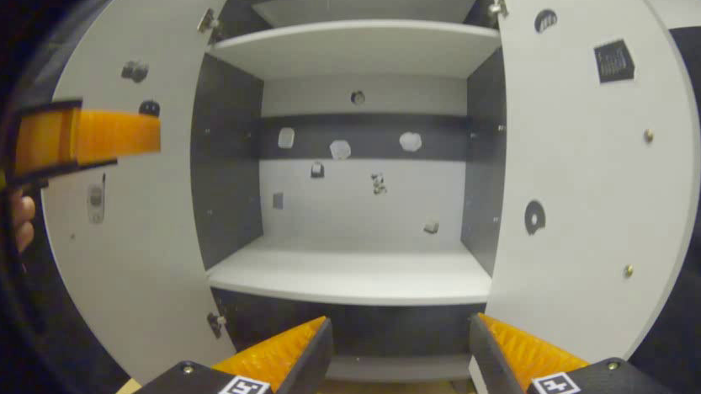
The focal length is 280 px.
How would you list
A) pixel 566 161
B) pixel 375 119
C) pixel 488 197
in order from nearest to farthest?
pixel 566 161
pixel 488 197
pixel 375 119

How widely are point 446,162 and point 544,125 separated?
37.8 cm

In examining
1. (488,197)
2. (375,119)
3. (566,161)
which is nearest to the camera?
(566,161)

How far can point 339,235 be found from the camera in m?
0.657

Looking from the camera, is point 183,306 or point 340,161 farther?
point 340,161

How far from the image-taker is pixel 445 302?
341 mm

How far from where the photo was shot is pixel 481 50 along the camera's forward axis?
0.360 metres

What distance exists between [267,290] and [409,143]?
1.491ft

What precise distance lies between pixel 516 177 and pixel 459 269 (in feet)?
0.780

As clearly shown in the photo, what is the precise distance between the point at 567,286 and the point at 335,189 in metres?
0.535

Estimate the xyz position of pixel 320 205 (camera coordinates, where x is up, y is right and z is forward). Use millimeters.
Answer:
(-24, -74, 651)

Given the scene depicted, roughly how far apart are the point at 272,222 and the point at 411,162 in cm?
38.7

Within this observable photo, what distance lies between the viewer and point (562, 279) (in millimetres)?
173

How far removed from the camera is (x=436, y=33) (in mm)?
327

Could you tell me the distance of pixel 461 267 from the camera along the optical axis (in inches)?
17.66

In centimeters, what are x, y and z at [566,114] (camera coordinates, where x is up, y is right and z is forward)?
(8.9, 18.6, 17.1)

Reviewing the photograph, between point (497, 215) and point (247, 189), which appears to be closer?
point (497, 215)

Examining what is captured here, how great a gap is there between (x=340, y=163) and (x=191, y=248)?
0.389 metres

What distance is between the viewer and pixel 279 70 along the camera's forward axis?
0.537 meters

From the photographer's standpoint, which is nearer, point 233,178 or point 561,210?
point 561,210

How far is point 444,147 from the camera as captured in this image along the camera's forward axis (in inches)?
22.93

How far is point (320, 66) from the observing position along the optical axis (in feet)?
1.720

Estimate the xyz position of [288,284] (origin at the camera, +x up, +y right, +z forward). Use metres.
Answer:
(-0.154, -0.102, 0.396)
